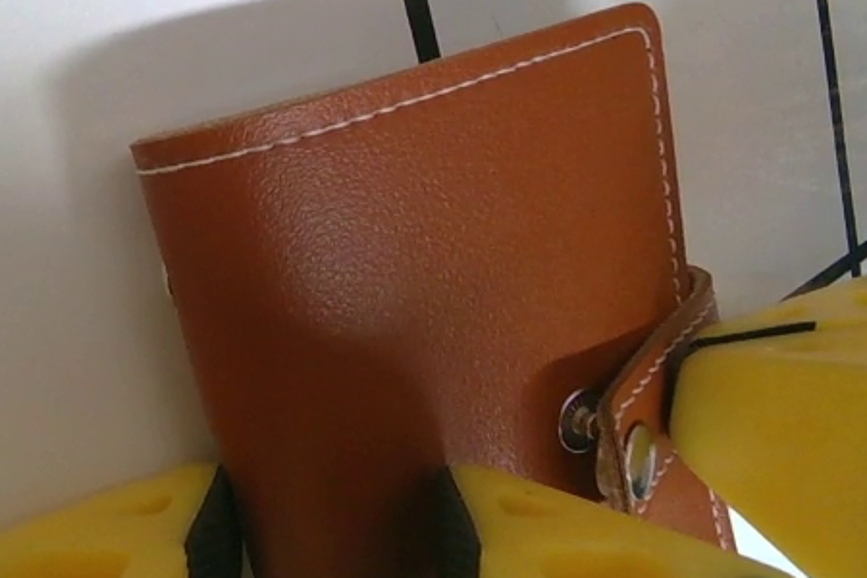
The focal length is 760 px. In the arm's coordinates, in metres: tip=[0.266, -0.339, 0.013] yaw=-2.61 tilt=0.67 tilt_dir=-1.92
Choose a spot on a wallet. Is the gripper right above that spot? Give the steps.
Wallet: pixel (424, 276)
Spot straight below the gripper: (335, 499)
Offset right in the image: about 0.005 m
Offset up in the image: about 0.028 m
Image right, in the arm's axes = (cos(yaw), sin(yaw)) = (cos(-2.61), sin(-2.61)) = (-0.862, -0.507)
Image up, in the arm's axes = (-sin(yaw), cos(yaw)) = (0.507, -0.862)
Move = offset right * image right + offset up * image up = 0.005 * (-0.862, -0.507) + 0.028 * (0.507, -0.862) = (0.010, -0.027) m
New position = tip + move = (0.266, -0.339) + (0.010, -0.027) = (0.276, -0.366) m
Distance to move = sqrt(0.010^2 + (-0.027)^2) = 0.029 m
Lined up (within 0.02 m)? 0.029 >= 0.02, so no
